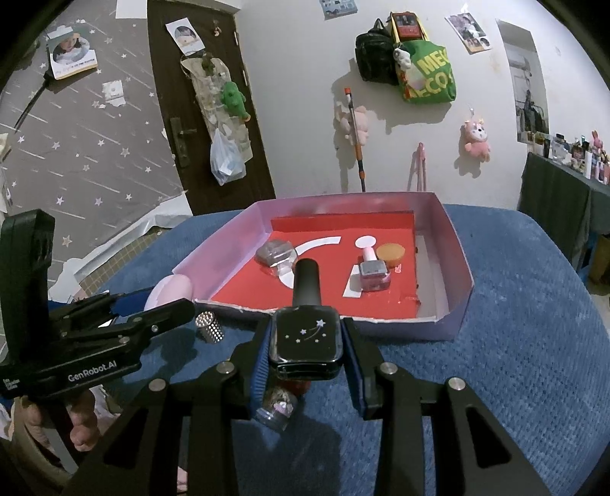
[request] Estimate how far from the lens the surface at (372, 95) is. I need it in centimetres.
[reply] ~107.3 cm
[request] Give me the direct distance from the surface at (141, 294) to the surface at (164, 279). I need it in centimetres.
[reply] ~3.1 cm
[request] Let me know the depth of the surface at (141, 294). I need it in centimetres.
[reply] ~17.1 cm
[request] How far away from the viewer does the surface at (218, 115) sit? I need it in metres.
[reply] ~1.024 m
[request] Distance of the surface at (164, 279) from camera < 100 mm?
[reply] nope
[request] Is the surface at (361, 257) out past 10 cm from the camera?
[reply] yep
